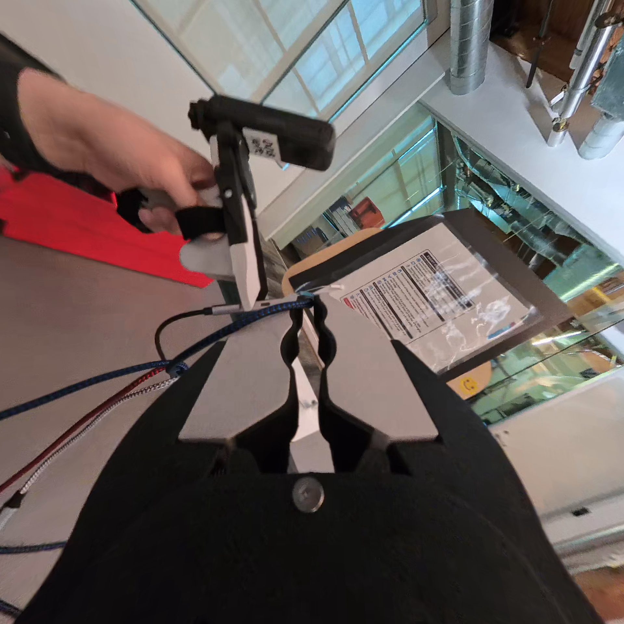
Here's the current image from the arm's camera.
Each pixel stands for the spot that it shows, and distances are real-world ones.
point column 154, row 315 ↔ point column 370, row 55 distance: 369 centimeters
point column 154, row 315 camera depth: 39 centimeters
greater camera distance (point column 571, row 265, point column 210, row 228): Point column 571, row 265
